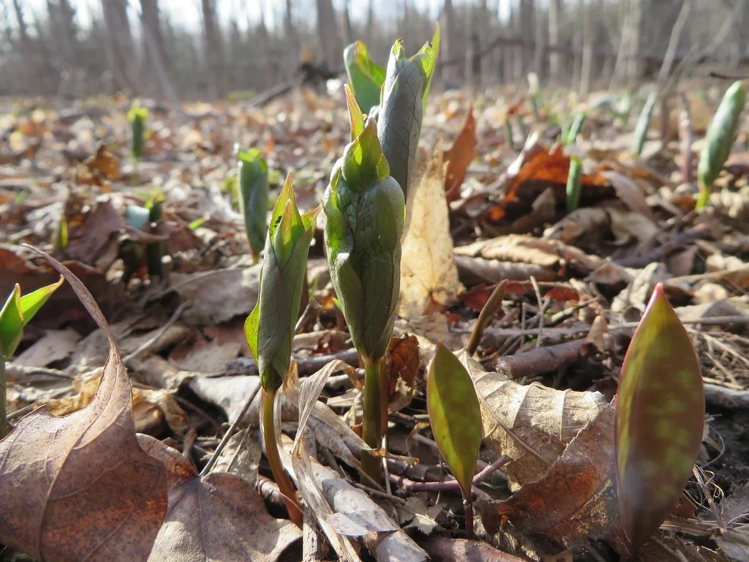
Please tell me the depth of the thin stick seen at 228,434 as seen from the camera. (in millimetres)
Somewhere near 218 mm.
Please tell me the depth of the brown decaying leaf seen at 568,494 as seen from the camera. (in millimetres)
Somewhere near 182 mm.
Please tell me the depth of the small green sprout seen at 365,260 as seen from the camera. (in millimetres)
Somewhere near 176 mm.
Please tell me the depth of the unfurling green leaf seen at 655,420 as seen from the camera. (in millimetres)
Somewhere near 155 mm.
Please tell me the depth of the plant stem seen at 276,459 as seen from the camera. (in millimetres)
Somewhere near 195 mm.
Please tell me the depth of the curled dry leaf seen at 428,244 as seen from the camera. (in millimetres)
Somewhere near 289 mm.
